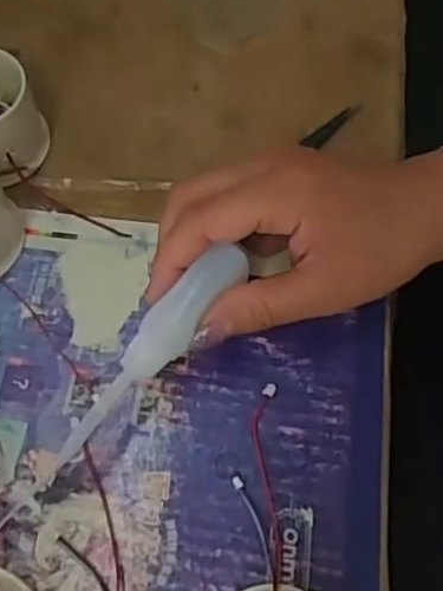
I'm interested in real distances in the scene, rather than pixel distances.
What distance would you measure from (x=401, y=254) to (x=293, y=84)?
13.8 centimetres

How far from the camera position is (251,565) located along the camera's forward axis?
11.15 inches

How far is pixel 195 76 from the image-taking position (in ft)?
1.202

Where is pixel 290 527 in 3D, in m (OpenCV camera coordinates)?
(0.027, 0.092, 0.288)

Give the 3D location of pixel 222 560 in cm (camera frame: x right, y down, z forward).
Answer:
(0.0, 10.4, 28.4)

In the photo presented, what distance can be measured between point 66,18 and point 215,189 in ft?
0.619

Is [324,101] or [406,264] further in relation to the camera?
[324,101]

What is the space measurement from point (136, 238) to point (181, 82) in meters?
0.101

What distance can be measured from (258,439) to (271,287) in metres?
0.070

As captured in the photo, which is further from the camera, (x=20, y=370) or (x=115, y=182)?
(x=115, y=182)

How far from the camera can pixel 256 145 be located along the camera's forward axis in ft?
1.154

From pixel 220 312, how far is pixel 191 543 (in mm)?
95

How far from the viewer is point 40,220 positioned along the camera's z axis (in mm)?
336

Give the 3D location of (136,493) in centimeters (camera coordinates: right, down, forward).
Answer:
(-3.6, 8.1, 29.2)

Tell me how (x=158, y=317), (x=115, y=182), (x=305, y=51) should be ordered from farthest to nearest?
(x=305, y=51), (x=115, y=182), (x=158, y=317)

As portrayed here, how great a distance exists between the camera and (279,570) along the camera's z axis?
0.282 m

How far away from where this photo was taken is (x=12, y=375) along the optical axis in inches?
12.13

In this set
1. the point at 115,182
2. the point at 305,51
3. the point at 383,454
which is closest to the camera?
the point at 383,454

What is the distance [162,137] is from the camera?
0.351 metres

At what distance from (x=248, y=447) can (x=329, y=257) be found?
91 millimetres

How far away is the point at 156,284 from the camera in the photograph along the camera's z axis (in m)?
0.273

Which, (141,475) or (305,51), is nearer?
(141,475)

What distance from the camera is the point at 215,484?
0.964 ft
